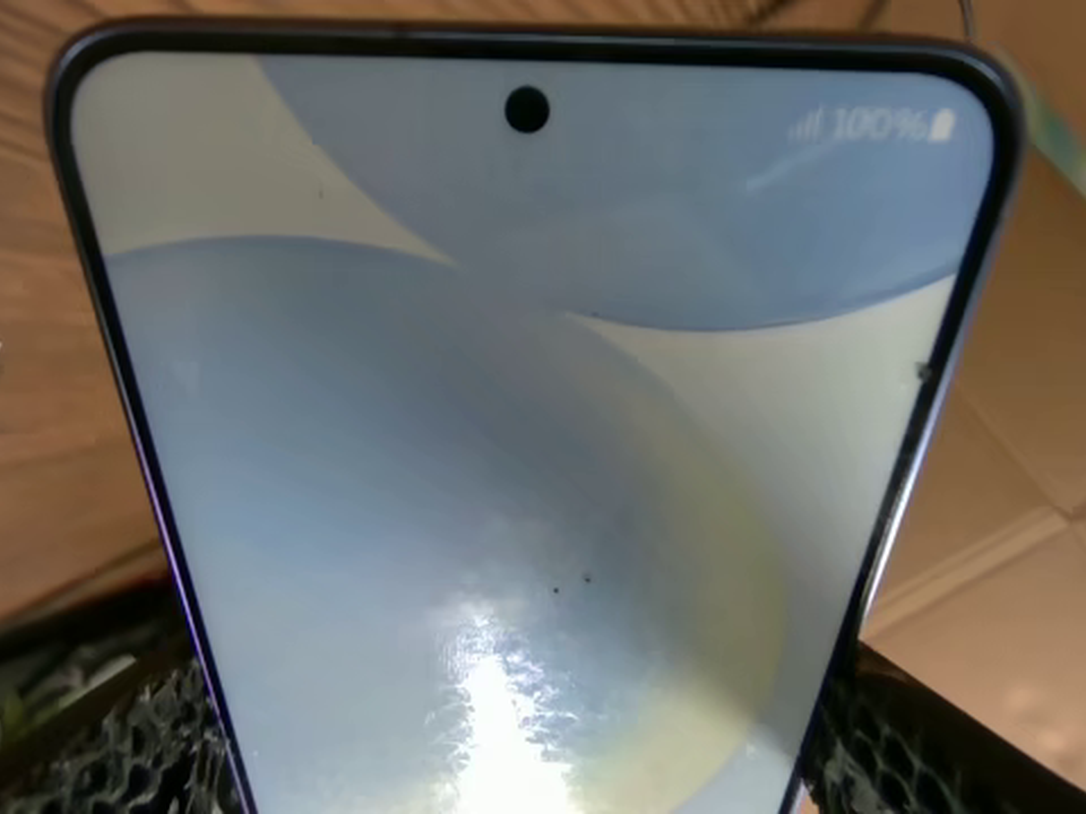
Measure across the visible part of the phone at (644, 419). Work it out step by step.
Physical size ≈ 7.6 cm
Edge pixels: (129, 414), (932, 422)
Size in pixels = √((932 − 129)² + (422 − 414)²) = 803 px
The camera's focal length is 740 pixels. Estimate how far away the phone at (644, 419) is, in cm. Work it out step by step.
Depth = focal length × physical size / size in pixels = 740 × 7.6 / 803 = 7.0 cm
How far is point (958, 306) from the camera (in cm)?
6.3
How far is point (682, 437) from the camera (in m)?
0.07
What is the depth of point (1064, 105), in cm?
69.4
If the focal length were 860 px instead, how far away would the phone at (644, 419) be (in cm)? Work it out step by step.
Depth = focal length × physical size / size in pixels = 860 × 7.6 / 803 = 8.1 cm
